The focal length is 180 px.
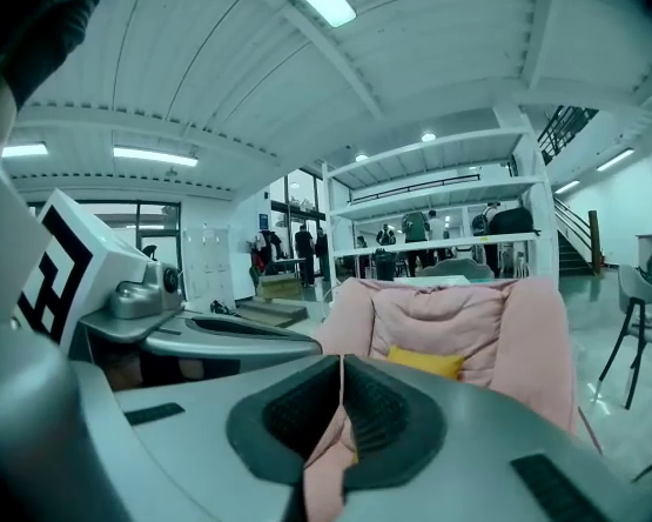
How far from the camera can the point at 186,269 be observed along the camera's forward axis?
3.11 m

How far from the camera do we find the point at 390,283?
566 millimetres

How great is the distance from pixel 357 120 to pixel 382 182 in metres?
1.03

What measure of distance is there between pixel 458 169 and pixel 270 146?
2.77 metres

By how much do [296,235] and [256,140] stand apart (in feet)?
8.56

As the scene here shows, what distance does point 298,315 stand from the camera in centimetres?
277.8

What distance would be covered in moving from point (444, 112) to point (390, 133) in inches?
34.90

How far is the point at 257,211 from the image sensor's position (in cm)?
463.7

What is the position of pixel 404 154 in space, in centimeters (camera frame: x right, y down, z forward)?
(68.5, -96.2, 137.4)

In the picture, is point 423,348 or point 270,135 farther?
point 270,135

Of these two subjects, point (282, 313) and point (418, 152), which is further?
point (282, 313)

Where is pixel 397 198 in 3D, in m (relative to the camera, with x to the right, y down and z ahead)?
(0.592, -0.533, 1.380)

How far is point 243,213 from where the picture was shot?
433.5 cm

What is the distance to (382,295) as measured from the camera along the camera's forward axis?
0.54 metres

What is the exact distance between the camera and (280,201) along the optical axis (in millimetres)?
5250

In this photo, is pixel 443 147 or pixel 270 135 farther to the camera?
pixel 270 135

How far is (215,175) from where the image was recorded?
10.796 ft

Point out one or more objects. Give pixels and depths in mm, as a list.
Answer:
- cushion [425, 361]: 347 mm
